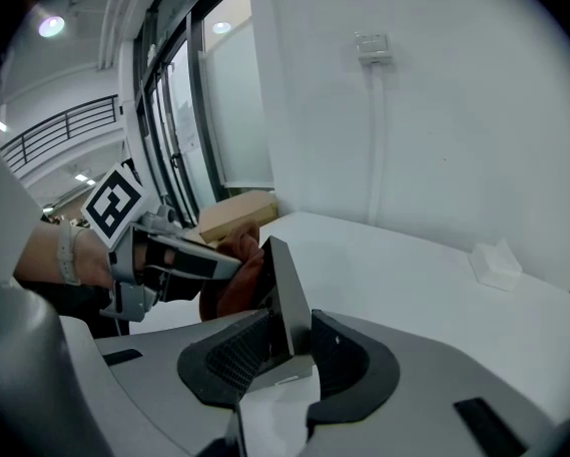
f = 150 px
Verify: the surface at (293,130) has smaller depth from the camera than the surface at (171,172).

yes

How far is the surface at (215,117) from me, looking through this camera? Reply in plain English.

Approximately 103.5 centimetres.

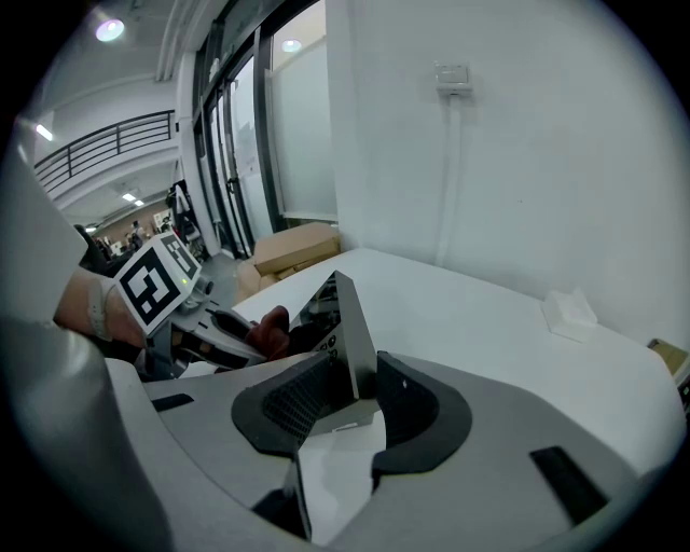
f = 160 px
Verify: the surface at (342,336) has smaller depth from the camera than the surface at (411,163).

yes

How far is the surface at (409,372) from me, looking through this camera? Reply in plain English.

Approximately 7.1 centimetres.

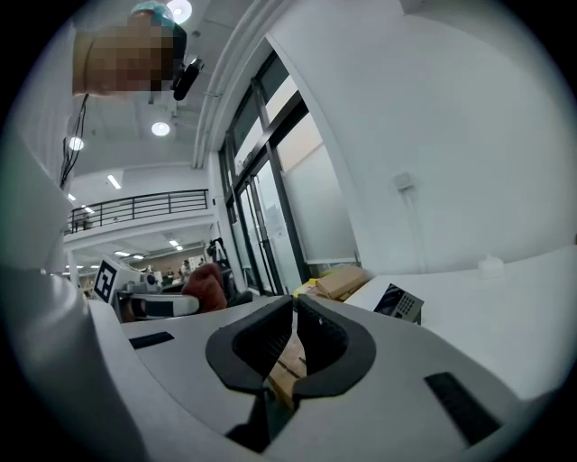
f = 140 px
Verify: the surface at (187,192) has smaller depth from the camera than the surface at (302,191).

no

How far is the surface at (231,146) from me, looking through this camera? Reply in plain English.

Approximately 316.7 centimetres.

